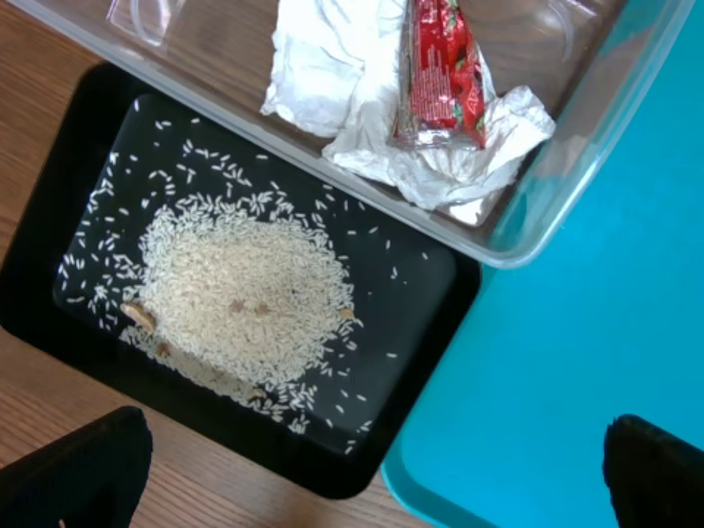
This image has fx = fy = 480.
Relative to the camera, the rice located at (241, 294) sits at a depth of 332mm.
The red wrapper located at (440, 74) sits 262mm from the camera.
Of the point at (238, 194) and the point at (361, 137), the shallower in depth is the point at (361, 137).
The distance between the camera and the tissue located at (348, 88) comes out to 303mm.
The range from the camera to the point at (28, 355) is 359mm.
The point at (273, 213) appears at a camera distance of 324mm.
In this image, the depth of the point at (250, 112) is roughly 320mm.
